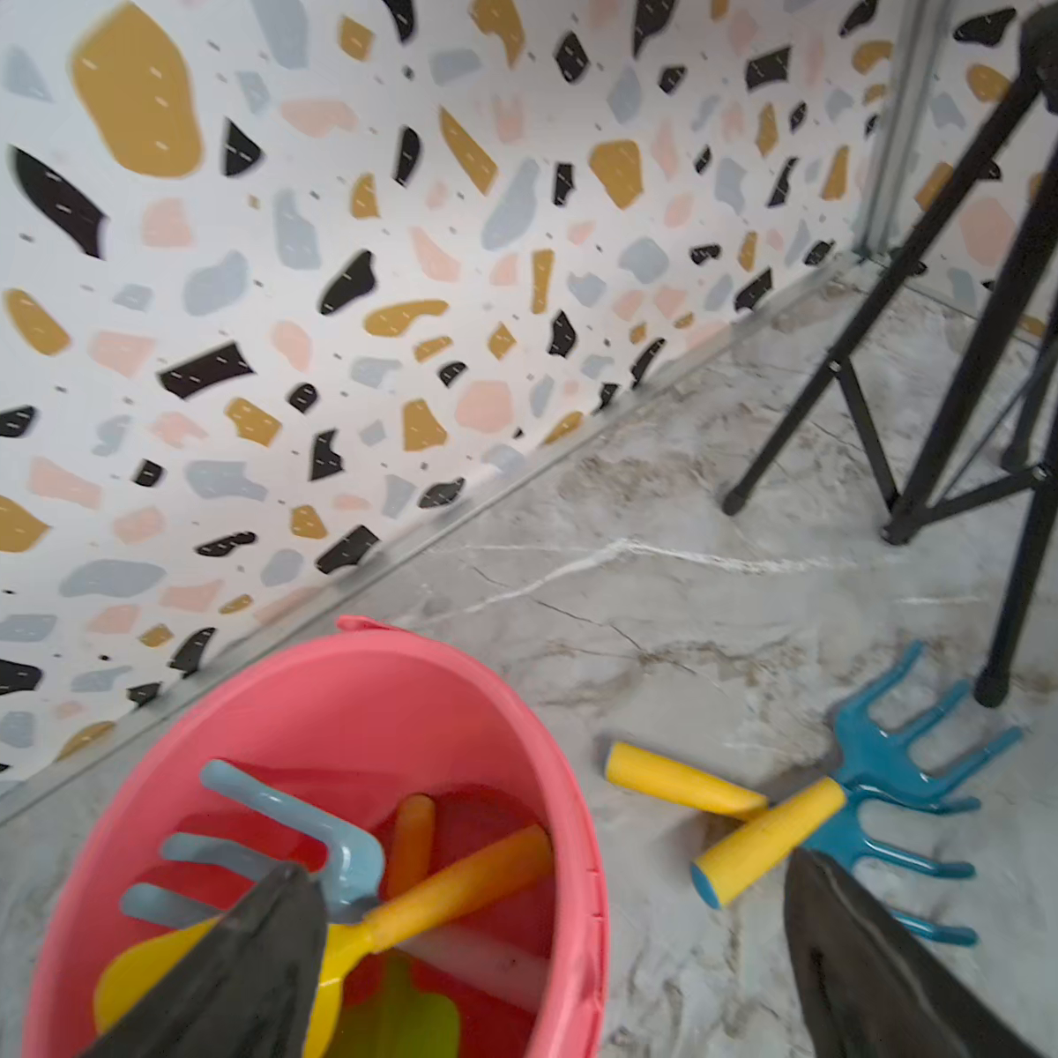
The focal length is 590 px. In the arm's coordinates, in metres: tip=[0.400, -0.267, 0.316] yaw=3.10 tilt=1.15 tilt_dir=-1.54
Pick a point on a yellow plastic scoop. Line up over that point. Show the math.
Yellow plastic scoop: pixel (515, 861)
Spot straight below the gripper: (637, 1006)
Gap right in the picture: about -0.057 m
Gap up in the picture: about 0.056 m
Picture right, in the arm's axes = (cos(yaw), sin(yaw)) = (cos(3.10), sin(3.10)) = (-0.999, 0.042)
Picture up, in the arm's axes = (-sin(yaw), cos(yaw)) = (-0.042, -0.999)
Move = gap right * picture right + gap up * picture up = -0.057 * (-0.999, 0.042) + 0.056 * (-0.042, -0.999) = (0.055, -0.058) m
Goal = tip + move = (0.400, -0.267) + (0.055, -0.058) = (0.455, -0.325) m
Length of the move = sqrt(0.055^2 + (-0.058)^2) = 0.080 m
Already lined up (within 0.02 m)? 0.080 >= 0.02, so no
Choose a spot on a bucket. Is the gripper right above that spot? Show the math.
Bucket: pixel (368, 718)
Spot straight below the gripper: (637, 1006)
Gap right in the picture: about -0.123 m
Gap up in the picture: about 0.107 m
Picture right, in the arm's axes = (cos(yaw), sin(yaw)) = (cos(3.10), sin(3.10)) = (-0.999, 0.042)
Picture up, in the arm's axes = (-sin(yaw), cos(yaw)) = (-0.042, -0.999)
Move = gap right * picture right + gap up * picture up = -0.123 * (-0.999, 0.042) + 0.107 * (-0.042, -0.999) = (0.118, -0.112) m
Goal = tip + move = (0.400, -0.267) + (0.118, -0.112) = (0.518, -0.379) m
Length of the move = sqrt(0.118^2 + (-0.112)^2) = 0.163 m
Lined up (within 0.02 m)? 0.163 >= 0.02, so no
